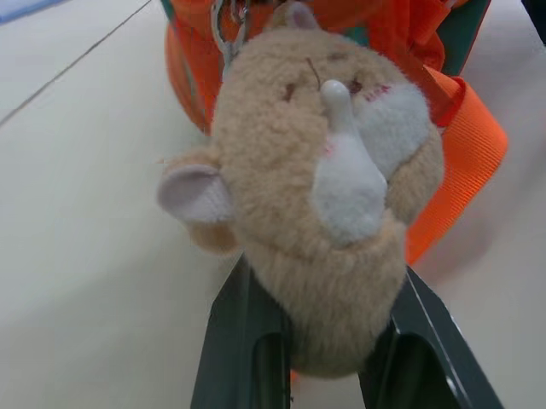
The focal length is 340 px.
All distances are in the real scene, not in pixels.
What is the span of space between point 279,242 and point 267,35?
4.4 centimetres

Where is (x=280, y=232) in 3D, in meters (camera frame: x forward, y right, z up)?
(0.060, 0.001, -0.005)

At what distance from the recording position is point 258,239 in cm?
6.2

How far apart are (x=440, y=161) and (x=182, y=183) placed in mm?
54

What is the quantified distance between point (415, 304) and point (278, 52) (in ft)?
0.183

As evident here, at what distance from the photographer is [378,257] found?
0.058m

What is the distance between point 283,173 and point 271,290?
0.85 inches

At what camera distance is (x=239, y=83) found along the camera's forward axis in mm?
68

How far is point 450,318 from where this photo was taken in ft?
0.200

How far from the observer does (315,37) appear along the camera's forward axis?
0.235 feet

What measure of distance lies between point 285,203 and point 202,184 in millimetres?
17

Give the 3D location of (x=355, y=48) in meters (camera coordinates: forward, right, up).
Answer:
(0.073, 0.018, 0.034)

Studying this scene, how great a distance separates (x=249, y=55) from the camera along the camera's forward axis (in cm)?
6.9

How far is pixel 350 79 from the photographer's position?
6.9 cm

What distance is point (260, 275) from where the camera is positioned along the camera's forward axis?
63mm

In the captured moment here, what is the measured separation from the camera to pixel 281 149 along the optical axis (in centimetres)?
6.3

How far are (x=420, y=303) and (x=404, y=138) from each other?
3.3cm

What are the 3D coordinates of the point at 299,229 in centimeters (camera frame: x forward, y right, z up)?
(5.9, 0.5, -0.4)
